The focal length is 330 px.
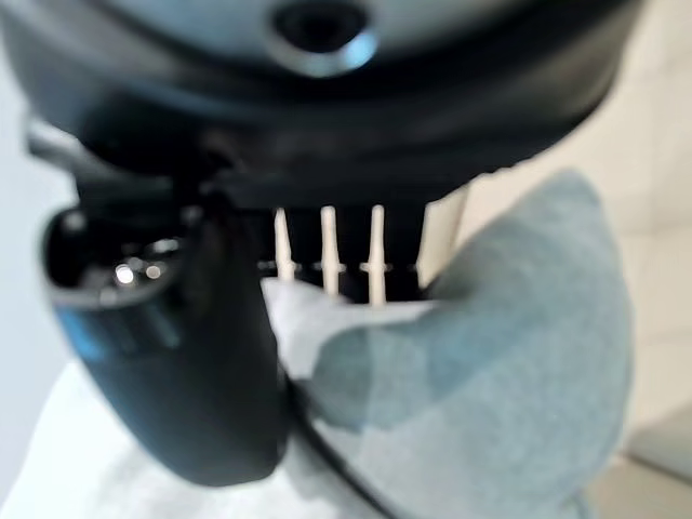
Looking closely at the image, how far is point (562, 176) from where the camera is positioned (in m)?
0.127

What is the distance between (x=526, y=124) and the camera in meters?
0.058

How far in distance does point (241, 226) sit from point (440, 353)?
2.65 inches

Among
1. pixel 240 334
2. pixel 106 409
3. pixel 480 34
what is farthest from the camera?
pixel 106 409

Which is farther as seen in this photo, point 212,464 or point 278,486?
point 278,486

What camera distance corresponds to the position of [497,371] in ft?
0.317

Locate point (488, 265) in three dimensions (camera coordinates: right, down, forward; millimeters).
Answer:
(47, -2, 107)

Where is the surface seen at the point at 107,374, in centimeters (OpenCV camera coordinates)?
(-4.5, 2.0, 6.2)

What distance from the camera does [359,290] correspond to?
12.2cm

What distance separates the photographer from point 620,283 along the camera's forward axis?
0.112m

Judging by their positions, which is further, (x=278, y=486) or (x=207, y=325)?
(x=278, y=486)

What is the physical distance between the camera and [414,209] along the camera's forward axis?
0.097 m

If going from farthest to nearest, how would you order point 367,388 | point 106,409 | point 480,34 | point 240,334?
point 106,409
point 367,388
point 240,334
point 480,34

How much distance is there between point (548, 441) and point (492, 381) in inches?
0.87

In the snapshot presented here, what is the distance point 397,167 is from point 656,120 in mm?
486

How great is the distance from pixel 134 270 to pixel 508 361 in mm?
99

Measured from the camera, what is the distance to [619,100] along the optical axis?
1.367 feet

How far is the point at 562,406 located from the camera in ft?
0.305

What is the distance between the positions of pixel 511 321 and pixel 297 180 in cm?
7.8

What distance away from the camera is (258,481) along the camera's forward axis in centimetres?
9.9

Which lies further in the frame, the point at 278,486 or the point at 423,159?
the point at 278,486

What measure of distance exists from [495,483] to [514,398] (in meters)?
0.025

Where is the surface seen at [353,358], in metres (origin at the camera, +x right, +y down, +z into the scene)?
(0.002, 0.026, 0.097)
